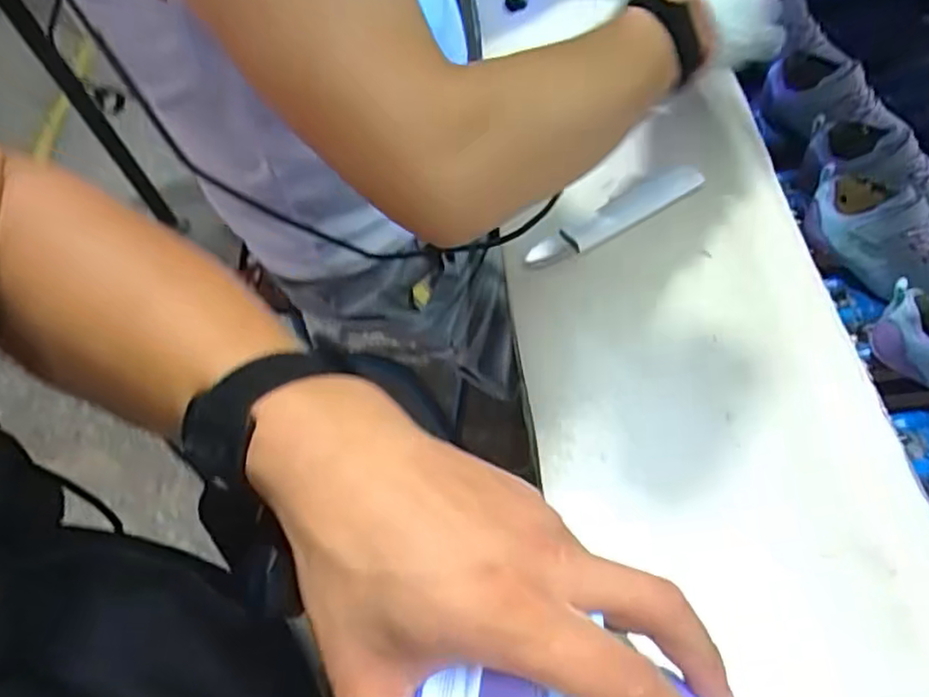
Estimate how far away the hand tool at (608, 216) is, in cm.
52.9
